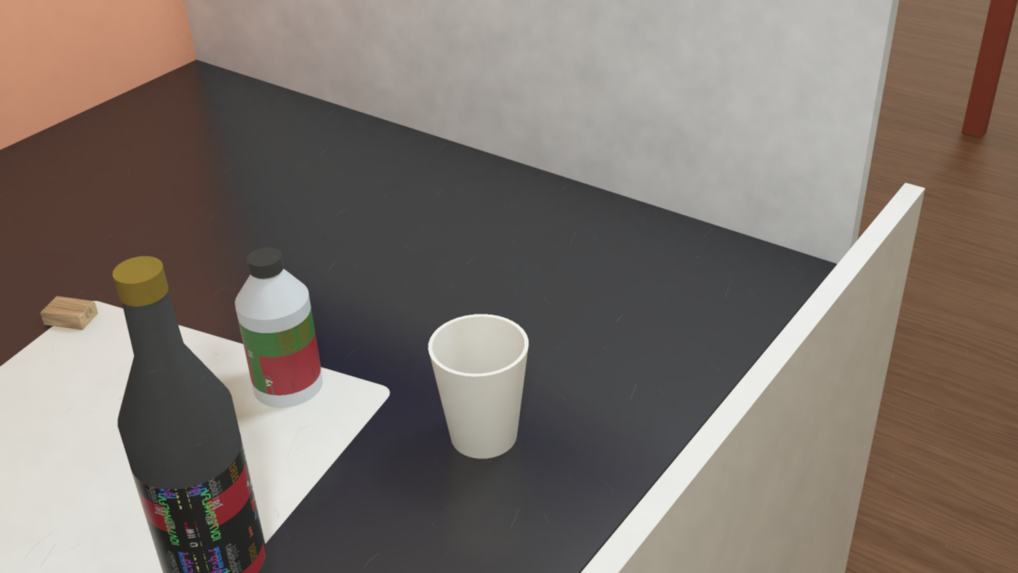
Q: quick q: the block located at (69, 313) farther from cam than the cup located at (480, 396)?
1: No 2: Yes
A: 2
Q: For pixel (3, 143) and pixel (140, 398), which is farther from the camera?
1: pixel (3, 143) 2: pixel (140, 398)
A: 1
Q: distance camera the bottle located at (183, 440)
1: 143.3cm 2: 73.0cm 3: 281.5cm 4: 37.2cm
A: 2
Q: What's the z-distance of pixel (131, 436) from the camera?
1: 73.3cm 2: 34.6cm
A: 1
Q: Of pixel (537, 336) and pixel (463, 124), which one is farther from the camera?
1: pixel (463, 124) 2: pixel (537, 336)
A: 1
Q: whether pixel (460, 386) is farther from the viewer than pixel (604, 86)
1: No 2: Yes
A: 1
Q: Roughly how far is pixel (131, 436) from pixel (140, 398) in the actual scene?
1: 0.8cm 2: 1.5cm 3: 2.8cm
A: 3
